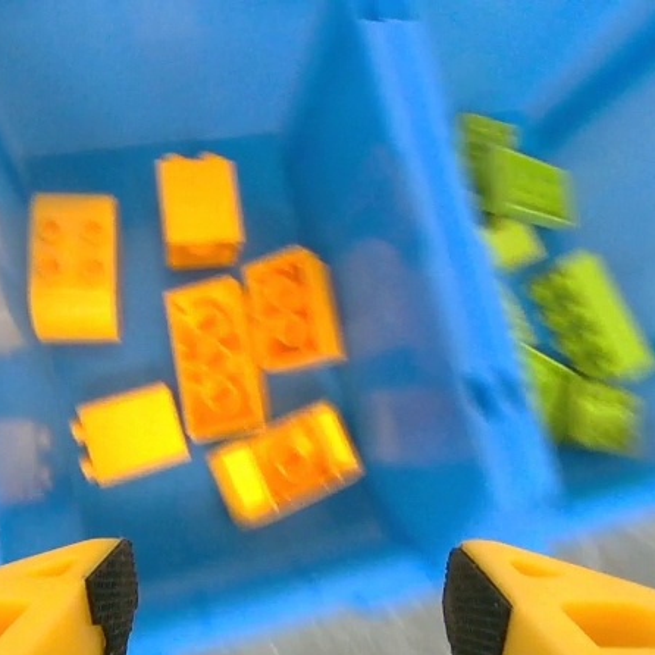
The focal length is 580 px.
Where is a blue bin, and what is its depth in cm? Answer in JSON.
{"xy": [331, 99], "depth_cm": 22.7}
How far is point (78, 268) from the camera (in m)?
0.225
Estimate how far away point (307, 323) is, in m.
0.252
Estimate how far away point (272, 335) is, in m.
0.254
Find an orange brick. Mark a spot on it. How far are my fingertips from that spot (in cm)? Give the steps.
Where the fingertips would meet: at (290, 567), depth ≈ 9.4 cm
Orange brick: at (295, 323), depth ≈ 25.2 cm
Forward = object depth - fingertip depth = 25.2 - 9.4 = 15.8 cm
Right of the fingertips ≈ 0.4 cm
Down from the fingertips ≈ -4.8 cm
Total distance = √(forward² + right² + down²) = √(15.8² + 0.4² + (-4.8)²) = 16.5 cm
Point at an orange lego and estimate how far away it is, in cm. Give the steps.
Pixel: (74, 226)
Opposite edges: (74, 194), (74, 341)
Span in pixels = 341 - 194 = 147 px
Physical span ≈ 6.0 cm
Distance = focal length × physical span / span in pixels = 580 × 6.0 / 147 = 23.7 cm
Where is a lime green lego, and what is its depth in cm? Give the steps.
Pixel: (576, 294)
Opposite edges: (557, 260), (623, 380)
Span in pixels = √((623 - 557)² + (380 - 260)²) = 137 px
Physical span ≈ 6.6 cm
Distance = focal length × physical span / span in pixels = 580 × 6.6 / 137 = 27.9 cm
